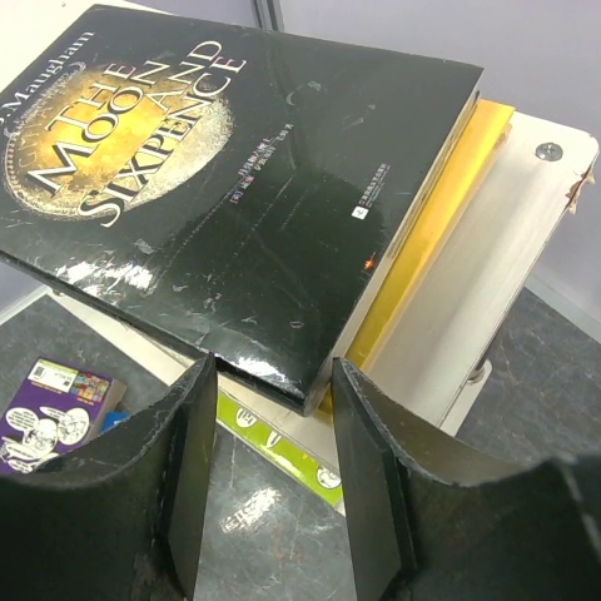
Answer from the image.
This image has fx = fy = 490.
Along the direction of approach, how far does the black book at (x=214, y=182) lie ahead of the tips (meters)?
about 0.070 m
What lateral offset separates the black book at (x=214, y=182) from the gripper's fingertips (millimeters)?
22 mm left
